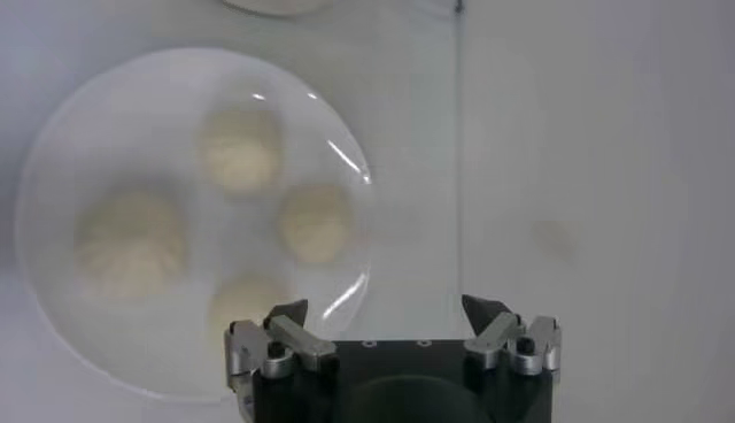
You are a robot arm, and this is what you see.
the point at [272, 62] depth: 41 cm
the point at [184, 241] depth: 34 cm
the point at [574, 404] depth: 41 cm
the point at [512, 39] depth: 50 cm
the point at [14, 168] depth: 28 cm
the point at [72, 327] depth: 29 cm
